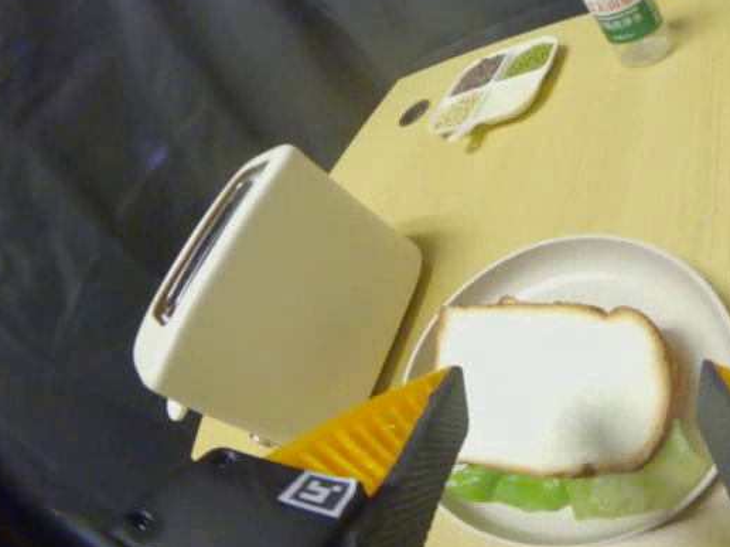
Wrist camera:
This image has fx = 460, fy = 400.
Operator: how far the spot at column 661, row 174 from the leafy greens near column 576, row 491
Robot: ~24.3 cm
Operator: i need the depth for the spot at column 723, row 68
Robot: It's roughly 25.7 cm from the lens.
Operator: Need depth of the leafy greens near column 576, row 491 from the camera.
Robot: Depth: 18.7 cm.
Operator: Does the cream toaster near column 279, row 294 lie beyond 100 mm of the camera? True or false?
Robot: True
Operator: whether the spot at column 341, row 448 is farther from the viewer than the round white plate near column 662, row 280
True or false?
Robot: False
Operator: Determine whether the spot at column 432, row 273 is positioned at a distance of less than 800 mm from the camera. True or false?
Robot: True
